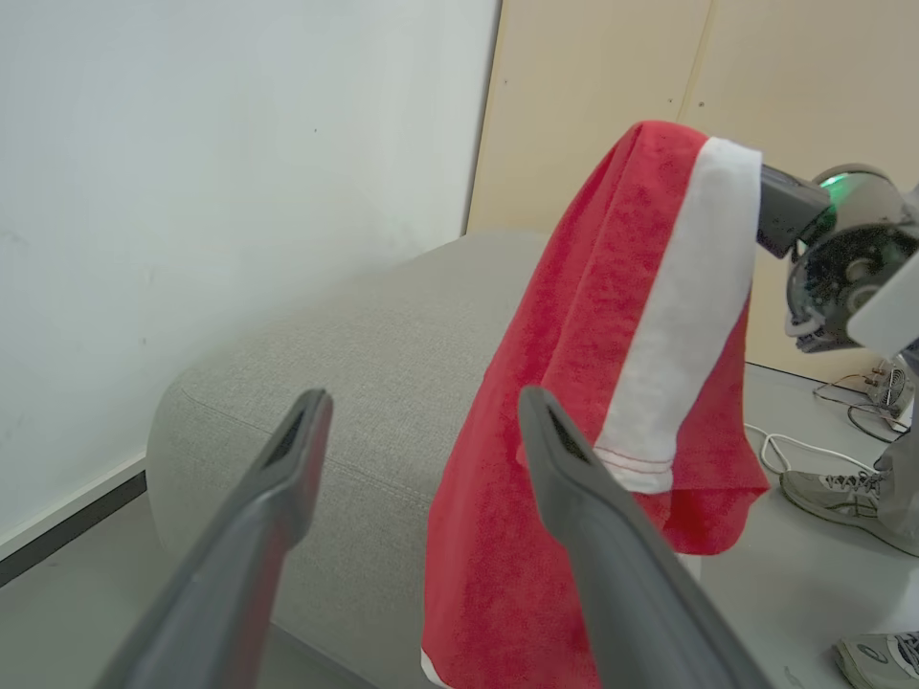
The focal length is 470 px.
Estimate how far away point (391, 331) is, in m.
0.57
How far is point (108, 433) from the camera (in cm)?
68.8
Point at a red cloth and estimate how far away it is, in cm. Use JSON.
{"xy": [607, 319], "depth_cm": 20.4}
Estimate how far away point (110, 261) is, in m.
0.61
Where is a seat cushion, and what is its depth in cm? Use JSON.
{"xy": [390, 343], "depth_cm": 54.7}
